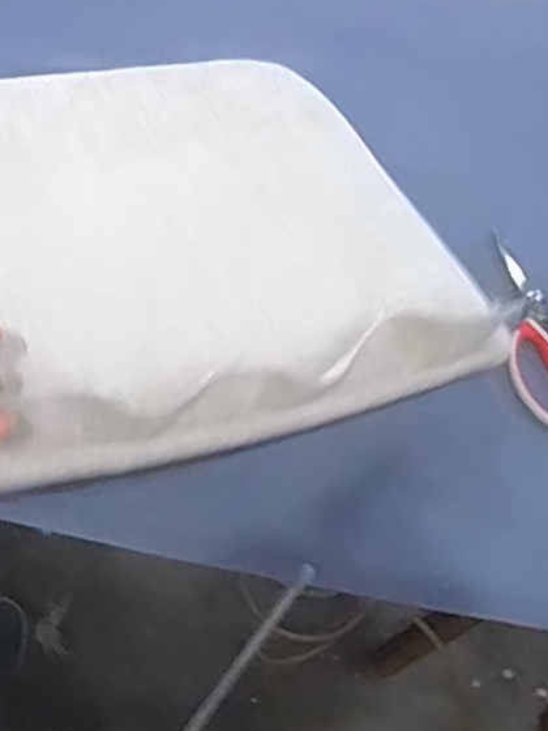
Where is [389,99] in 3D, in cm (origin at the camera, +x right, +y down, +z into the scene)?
(12.8, -30.4, 88.6)

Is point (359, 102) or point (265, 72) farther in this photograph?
point (359, 102)

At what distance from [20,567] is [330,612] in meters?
0.494

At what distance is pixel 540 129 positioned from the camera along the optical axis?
2.826ft

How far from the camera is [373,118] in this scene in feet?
2.930

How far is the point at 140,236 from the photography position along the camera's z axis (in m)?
0.537

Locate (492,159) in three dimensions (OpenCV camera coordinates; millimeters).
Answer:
(236, -227, 871)

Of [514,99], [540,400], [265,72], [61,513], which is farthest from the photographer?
[514,99]

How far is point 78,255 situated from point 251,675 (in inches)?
32.09

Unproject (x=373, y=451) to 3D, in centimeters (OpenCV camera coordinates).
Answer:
(6.7, 6.0, 53.8)

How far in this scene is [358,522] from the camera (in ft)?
1.707

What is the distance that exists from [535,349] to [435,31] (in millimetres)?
438

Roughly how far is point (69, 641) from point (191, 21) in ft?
2.899

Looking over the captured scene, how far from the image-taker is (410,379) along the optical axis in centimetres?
52.8

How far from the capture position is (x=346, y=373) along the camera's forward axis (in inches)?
19.65

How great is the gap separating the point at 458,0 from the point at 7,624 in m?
1.043

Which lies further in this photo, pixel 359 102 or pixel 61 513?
pixel 359 102

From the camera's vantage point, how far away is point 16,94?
1.940ft

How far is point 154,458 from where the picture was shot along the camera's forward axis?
17.90 inches

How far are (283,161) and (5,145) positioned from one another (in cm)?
22.0

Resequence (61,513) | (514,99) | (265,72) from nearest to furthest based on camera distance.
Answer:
(61,513) < (265,72) < (514,99)

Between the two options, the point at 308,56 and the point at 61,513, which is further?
the point at 308,56

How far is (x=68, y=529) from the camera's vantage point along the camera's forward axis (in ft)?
1.659
